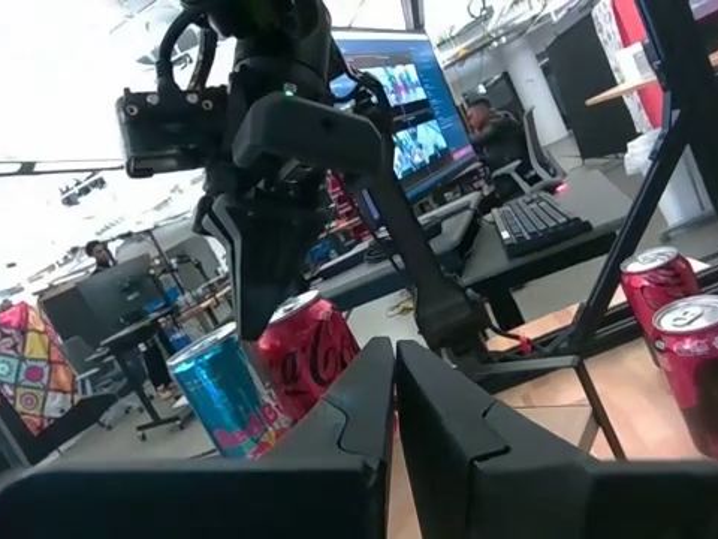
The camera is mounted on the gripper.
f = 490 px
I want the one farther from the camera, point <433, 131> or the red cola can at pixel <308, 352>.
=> Point <433, 131>.
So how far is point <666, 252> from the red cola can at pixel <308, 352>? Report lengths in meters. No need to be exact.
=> 0.40 m.
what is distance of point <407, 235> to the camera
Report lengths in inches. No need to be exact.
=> 23 in.
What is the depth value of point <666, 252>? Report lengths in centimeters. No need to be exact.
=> 50 cm.
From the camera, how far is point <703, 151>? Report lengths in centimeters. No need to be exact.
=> 56 cm.
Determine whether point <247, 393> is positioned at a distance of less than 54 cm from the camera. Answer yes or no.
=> Yes.
